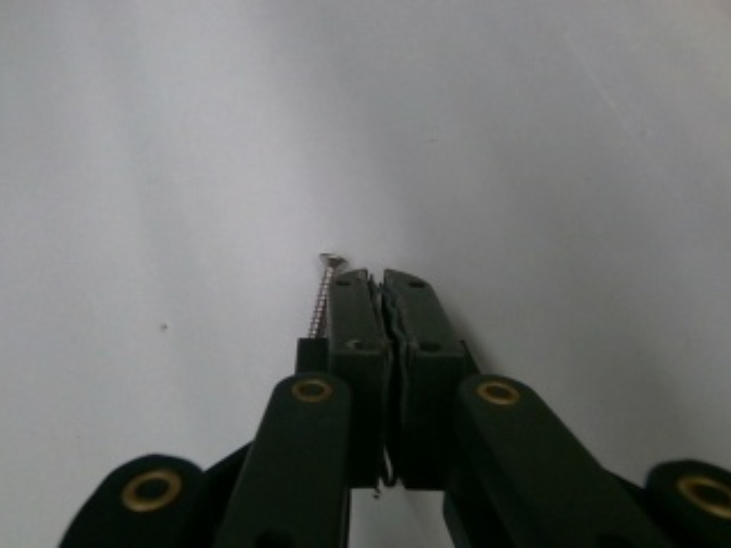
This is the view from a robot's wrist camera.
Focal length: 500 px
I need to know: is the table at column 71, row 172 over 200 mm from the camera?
no
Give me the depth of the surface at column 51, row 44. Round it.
About 14 cm from the camera.
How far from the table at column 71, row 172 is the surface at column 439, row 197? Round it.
About 10 cm.
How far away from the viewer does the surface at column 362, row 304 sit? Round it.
Close to 9 cm.
